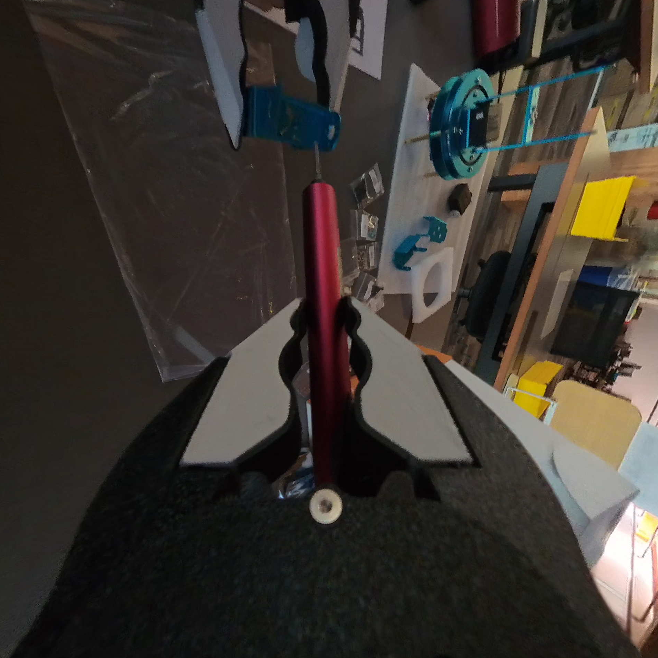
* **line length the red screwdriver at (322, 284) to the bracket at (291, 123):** 12 centimeters
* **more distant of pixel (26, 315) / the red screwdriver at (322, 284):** Pixel (26, 315)
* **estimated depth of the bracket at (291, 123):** 18 centimeters
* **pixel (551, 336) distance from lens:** 149 centimeters
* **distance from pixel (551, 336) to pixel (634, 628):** 687 centimeters
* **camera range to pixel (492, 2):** 39 centimeters
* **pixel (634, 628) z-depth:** 454 centimeters
